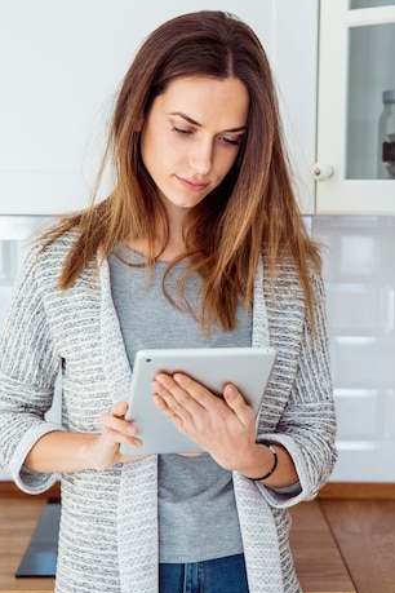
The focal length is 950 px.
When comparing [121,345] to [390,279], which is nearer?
[121,345]

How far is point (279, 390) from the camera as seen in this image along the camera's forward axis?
136cm

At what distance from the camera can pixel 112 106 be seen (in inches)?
57.5

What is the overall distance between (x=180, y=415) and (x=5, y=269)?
100 cm

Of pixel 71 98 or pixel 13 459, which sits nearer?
pixel 13 459

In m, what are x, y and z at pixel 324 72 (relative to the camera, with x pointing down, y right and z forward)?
(-0.37, 0.21, 1.58)

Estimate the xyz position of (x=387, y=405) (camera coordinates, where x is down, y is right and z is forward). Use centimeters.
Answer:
(23, 41, 205)

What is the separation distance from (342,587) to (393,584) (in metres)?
0.10

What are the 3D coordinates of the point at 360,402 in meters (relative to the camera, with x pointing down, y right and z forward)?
(0.23, 0.35, 2.05)

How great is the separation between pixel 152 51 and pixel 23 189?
0.41 m

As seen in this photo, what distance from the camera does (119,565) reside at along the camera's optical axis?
4.17 feet

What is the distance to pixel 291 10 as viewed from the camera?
5.16ft

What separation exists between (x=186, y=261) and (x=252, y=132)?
208mm

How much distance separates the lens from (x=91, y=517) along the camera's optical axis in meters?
1.31

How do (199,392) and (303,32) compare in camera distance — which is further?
(303,32)

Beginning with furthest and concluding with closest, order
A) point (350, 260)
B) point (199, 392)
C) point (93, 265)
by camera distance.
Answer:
point (350, 260)
point (93, 265)
point (199, 392)

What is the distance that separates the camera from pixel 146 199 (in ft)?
4.60

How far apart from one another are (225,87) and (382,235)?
84 centimetres

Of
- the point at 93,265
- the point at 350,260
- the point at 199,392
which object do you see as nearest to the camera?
the point at 199,392

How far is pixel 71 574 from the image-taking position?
52.0 inches

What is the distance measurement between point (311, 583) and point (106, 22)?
3.23 feet

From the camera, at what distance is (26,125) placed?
63.1 inches

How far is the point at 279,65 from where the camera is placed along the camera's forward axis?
5.20 ft
